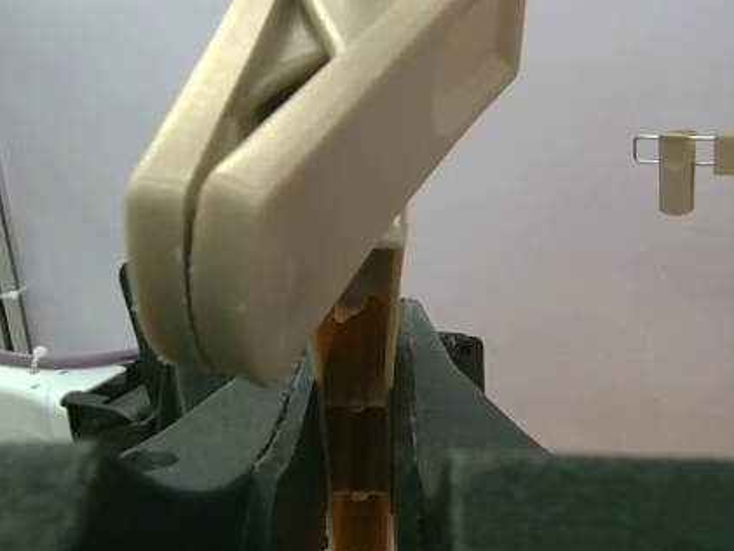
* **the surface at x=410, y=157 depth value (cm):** 8.6
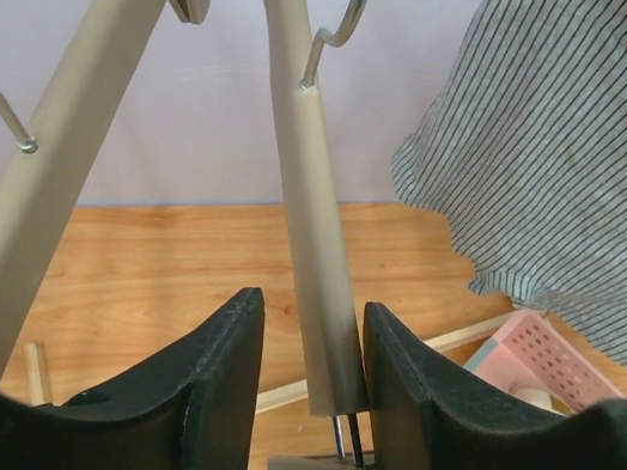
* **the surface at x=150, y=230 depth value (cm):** 65.9
